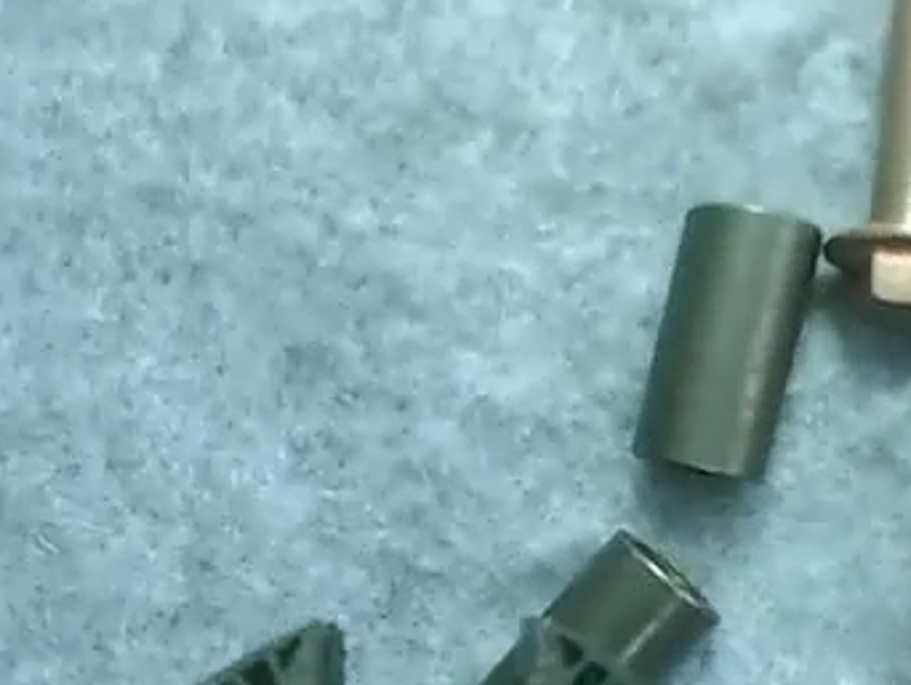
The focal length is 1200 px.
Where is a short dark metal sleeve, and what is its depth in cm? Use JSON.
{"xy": [736, 305], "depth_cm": 14.9}
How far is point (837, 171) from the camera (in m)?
0.160
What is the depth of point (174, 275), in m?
0.182
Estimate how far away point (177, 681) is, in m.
0.179
